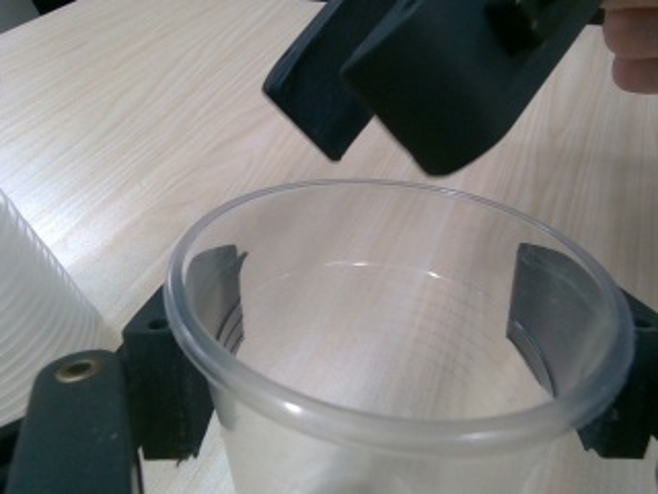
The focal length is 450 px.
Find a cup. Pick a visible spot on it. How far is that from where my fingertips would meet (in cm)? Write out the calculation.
Where the fingertips would meet: at (371, 276), depth ~ 11.4 cm
Cup: at (430, 396), depth ~ 15.8 cm
Ahead = object depth - fingertip depth = 15.8 - 11.4 = 4.4 cm
Right of the fingertips ~ 2.5 cm
Down from the fingertips ~ 4.5 cm
Straight-line distance = sqrt(ahead**2 + right**2 + down**2) = sqrt(4.4**2 + 2.5**2 + 4.5**2) = 6.8 cm
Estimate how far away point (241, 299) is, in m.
0.121
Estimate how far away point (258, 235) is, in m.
0.118
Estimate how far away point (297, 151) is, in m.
0.273
